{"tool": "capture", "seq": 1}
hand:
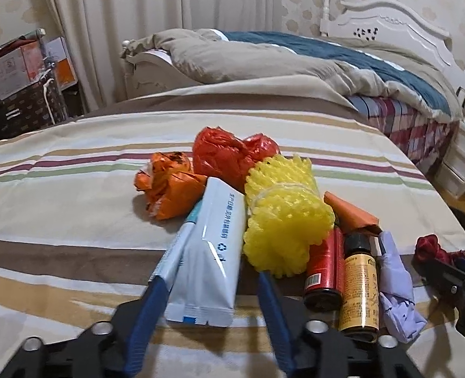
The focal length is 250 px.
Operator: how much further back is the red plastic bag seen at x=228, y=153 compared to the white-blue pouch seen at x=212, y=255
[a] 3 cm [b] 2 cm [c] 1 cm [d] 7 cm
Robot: [d] 7 cm
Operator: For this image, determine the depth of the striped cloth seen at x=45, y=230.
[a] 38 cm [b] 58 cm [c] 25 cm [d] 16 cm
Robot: [d] 16 cm
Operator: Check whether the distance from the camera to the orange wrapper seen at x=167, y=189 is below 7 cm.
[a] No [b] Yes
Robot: [a] No
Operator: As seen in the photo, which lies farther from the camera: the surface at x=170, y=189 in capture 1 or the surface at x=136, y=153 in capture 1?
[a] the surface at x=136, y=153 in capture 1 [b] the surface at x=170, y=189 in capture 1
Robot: [a] the surface at x=136, y=153 in capture 1
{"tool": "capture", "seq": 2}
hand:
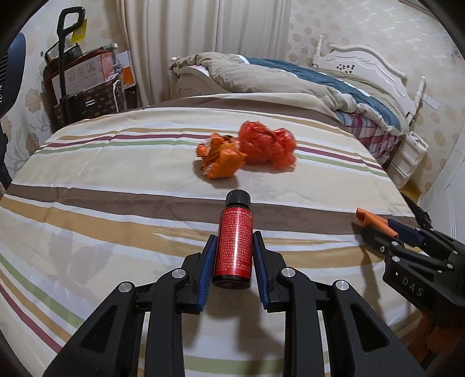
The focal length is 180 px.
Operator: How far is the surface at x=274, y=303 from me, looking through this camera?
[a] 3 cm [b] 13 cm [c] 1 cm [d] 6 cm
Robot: [d] 6 cm
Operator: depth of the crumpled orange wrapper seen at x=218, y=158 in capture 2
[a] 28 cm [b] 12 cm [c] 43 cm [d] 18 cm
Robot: [d] 18 cm
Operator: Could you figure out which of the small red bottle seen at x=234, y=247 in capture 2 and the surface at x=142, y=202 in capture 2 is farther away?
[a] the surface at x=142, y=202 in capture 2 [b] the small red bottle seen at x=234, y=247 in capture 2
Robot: [a] the surface at x=142, y=202 in capture 2
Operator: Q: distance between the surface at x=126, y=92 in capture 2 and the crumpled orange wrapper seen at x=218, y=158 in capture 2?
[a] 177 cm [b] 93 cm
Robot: [a] 177 cm
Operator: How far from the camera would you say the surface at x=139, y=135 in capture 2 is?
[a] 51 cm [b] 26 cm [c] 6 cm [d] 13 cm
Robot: [b] 26 cm
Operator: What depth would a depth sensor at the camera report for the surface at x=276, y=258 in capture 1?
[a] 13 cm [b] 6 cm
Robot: [a] 13 cm
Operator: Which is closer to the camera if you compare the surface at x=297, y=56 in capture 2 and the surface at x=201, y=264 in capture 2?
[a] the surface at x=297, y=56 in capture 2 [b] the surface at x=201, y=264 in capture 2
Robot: [b] the surface at x=201, y=264 in capture 2
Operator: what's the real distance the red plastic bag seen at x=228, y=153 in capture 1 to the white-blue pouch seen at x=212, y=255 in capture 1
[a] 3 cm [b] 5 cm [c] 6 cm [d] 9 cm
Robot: [d] 9 cm
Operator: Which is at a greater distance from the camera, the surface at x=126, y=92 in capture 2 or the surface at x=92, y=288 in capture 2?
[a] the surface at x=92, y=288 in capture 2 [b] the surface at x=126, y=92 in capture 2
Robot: [b] the surface at x=126, y=92 in capture 2
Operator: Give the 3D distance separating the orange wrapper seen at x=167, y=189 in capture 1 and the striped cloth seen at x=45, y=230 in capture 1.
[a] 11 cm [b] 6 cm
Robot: [a] 11 cm
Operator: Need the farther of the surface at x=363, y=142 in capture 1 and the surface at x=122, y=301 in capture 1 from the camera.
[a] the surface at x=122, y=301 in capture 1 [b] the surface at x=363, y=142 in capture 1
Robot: [b] the surface at x=363, y=142 in capture 1
